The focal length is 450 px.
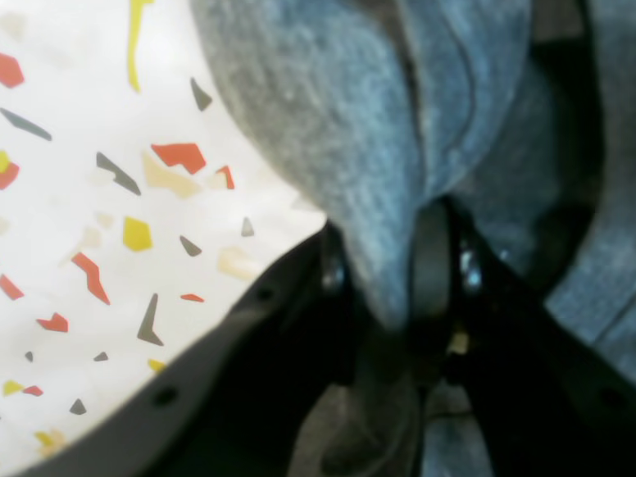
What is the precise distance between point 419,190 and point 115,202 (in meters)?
0.120

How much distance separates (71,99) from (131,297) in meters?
0.073

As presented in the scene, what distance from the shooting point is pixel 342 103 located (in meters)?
0.086

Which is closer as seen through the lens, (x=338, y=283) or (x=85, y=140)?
(x=338, y=283)

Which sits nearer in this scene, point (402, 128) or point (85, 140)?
point (402, 128)

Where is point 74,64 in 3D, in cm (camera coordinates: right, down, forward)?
(-7.4, -5.4, 15.3)

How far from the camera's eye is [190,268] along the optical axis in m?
0.172

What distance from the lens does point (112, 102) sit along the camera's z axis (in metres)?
0.154

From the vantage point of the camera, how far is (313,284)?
9.0 cm

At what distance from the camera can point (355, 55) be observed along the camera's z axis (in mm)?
85

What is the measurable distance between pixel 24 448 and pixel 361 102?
0.880 ft

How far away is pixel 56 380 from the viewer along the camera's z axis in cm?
22.3

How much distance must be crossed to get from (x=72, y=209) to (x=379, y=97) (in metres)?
0.136

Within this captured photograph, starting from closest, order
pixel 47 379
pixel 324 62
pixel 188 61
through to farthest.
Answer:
pixel 324 62, pixel 188 61, pixel 47 379

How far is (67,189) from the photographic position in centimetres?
17.4

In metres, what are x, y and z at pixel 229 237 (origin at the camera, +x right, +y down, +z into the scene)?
(-0.029, 0.000, 0.161)

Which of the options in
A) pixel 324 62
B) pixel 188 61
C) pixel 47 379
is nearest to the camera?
pixel 324 62

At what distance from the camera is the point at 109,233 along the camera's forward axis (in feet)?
0.580

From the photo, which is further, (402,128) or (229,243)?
(229,243)

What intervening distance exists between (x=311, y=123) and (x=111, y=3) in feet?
0.296

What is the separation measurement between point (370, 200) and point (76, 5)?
0.115m

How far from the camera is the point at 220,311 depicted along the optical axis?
0.176m

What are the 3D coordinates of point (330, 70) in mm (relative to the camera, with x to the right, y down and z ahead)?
(3, -32, 85)
